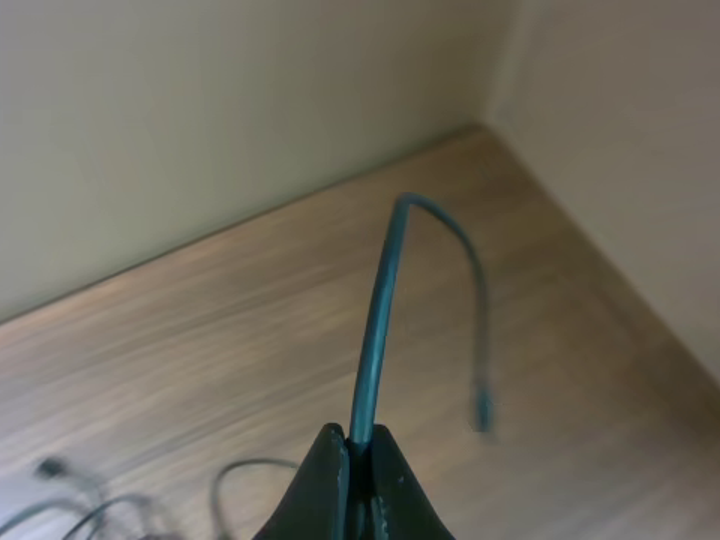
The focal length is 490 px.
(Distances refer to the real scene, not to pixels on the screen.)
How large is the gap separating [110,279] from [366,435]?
23.95 inches

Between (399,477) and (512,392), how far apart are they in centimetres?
51.8

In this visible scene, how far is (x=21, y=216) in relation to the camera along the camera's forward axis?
1.592 ft

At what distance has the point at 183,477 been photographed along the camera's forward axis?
1.636ft

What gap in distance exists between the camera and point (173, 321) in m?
0.581

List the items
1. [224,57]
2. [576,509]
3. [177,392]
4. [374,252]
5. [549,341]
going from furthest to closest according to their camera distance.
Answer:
[374,252] > [549,341] > [177,392] > [576,509] > [224,57]

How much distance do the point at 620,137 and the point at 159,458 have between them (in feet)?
1.995

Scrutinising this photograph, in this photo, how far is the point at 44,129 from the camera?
0.425 meters

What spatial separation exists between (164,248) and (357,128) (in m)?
0.294

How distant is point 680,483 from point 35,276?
2.445 ft

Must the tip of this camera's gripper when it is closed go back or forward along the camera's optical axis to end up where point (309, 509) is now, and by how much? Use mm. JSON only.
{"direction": "back", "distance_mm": 33}

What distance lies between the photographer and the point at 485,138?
73.4 cm

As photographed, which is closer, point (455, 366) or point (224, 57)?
point (224, 57)

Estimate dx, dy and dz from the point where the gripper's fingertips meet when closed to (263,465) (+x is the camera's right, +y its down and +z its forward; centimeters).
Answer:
(-10.0, 17.0, 41.1)

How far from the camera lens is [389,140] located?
26.54 inches

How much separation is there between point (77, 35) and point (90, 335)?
340mm

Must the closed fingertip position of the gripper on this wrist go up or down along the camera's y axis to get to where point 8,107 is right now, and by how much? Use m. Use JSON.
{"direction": "up", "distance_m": 0.169}

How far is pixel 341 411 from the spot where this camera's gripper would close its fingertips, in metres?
0.457

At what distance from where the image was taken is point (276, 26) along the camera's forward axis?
45.4 centimetres

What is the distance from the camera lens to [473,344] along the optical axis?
57.5 cm

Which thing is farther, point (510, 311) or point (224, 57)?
point (510, 311)

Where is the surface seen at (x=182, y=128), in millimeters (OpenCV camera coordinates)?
(-182, -145, 495)

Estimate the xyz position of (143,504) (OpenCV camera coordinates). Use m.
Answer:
(-0.218, 0.237, 0.486)

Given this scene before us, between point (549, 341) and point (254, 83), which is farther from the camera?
point (549, 341)

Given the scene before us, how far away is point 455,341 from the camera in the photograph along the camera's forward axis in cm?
57.6

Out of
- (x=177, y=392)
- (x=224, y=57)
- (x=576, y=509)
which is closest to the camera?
(x=224, y=57)

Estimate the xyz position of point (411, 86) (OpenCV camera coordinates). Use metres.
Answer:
(0.065, -0.231, 0.609)
